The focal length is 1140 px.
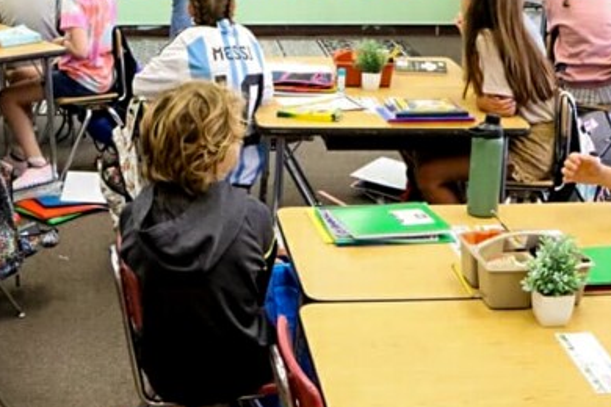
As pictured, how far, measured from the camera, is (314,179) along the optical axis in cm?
565

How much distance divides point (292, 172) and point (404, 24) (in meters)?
5.10

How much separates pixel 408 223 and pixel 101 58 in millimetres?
2994

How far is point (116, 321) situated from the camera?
13.1ft

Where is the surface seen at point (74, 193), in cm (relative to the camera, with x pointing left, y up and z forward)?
(109, 5, 530)

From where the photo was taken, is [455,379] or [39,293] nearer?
[455,379]

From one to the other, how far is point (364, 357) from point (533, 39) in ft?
7.33

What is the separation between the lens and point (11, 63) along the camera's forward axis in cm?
508

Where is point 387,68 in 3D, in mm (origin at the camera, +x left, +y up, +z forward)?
(-317, 526, 4423)

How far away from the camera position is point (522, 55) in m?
4.01

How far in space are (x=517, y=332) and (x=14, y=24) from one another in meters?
3.89

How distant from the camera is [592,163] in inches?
116

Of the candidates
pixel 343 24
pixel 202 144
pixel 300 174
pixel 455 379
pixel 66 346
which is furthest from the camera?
pixel 343 24

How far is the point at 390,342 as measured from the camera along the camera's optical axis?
219cm

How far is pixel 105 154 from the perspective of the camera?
4948mm

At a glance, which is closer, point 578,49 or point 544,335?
point 544,335

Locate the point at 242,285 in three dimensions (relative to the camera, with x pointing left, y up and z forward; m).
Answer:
(0.14, -0.18, 2.55)

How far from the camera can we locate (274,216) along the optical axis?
9.74 ft

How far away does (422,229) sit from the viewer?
9.06ft

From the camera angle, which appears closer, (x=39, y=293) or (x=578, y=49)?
(x=39, y=293)

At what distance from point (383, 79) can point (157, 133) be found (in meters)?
2.02

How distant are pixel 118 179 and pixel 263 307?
1.65 m

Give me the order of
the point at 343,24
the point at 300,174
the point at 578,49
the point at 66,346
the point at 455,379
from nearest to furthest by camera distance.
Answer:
1. the point at 455,379
2. the point at 66,346
3. the point at 300,174
4. the point at 578,49
5. the point at 343,24
